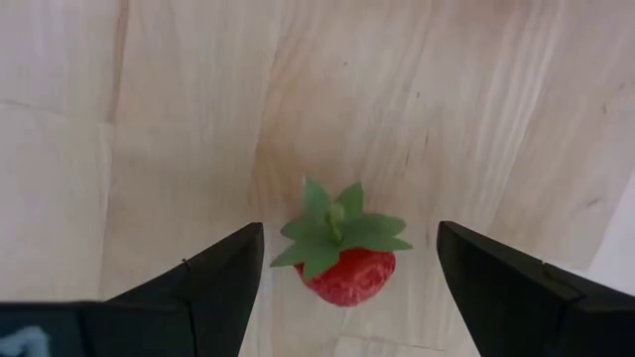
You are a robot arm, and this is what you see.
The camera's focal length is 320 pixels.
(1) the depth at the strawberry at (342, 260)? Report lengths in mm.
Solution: 97mm
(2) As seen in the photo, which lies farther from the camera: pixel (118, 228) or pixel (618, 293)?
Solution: pixel (118, 228)
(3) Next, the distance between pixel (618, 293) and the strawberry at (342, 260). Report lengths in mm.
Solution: 62mm
